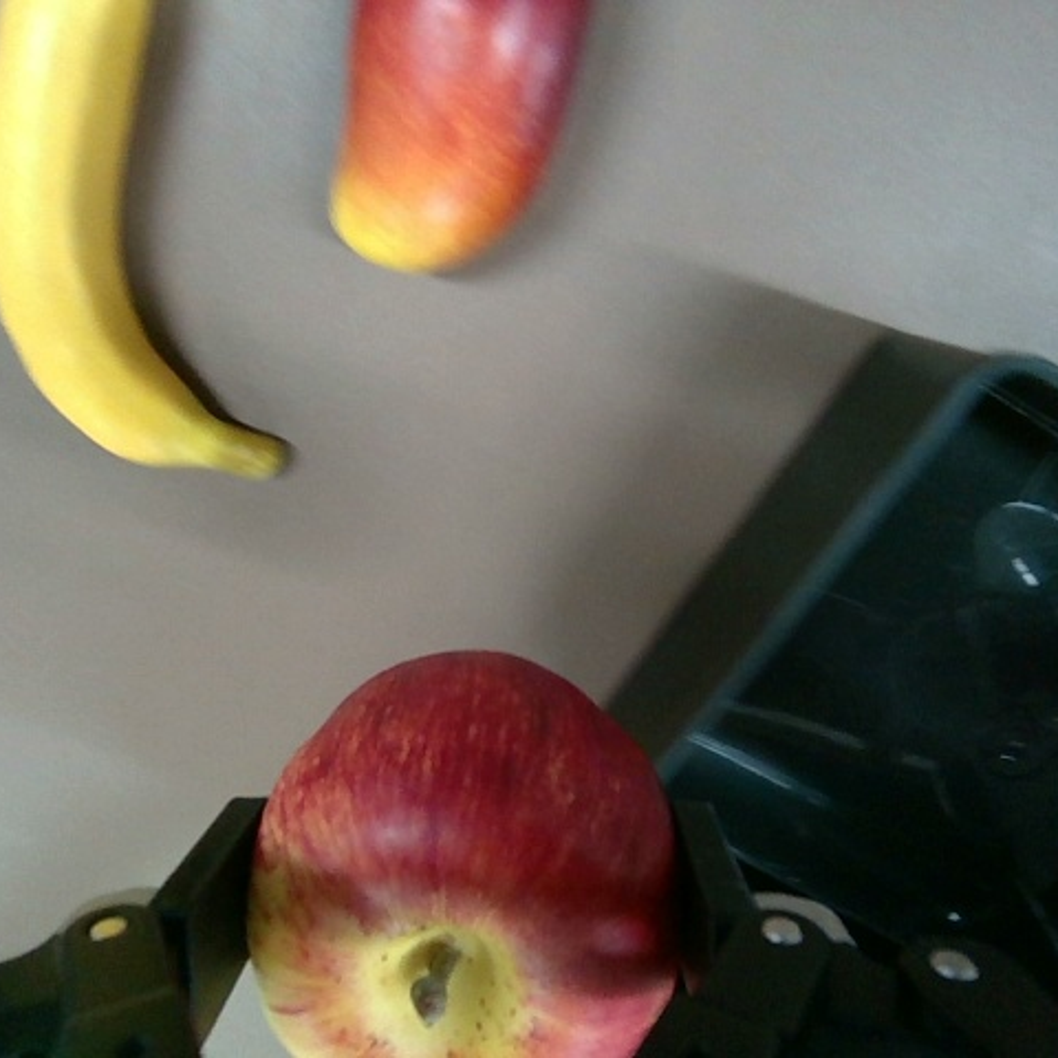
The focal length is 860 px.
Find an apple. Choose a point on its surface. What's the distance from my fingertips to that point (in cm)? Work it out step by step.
Where the fingertips would meet: at (469, 861), depth ≈ 16.4 cm
Apple: at (463, 869), depth ≈ 12.0 cm
Forward = object depth - fingertip depth = 12.0 - 16.4 = -4.4 cm
Right of the fingertips ≈ 0.2 cm
Down from the fingertips ≈ -1.5 cm
Total distance = √(forward² + right² + down²) = √((-4.4)² + 0.2² + (-1.5)²) = 4.7 cm
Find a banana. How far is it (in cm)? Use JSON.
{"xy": [62, 65], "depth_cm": 25.8}
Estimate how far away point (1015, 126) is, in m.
0.264
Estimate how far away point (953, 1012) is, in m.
0.094
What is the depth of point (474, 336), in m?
0.310
